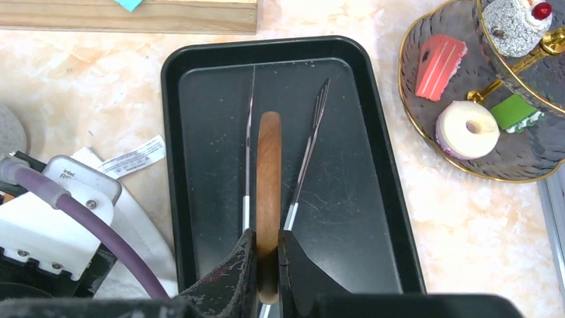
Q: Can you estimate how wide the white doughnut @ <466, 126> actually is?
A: 6.8 cm.
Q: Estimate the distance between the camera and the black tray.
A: 37.0 cm.
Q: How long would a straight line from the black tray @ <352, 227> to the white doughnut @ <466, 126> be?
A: 17.8 cm.
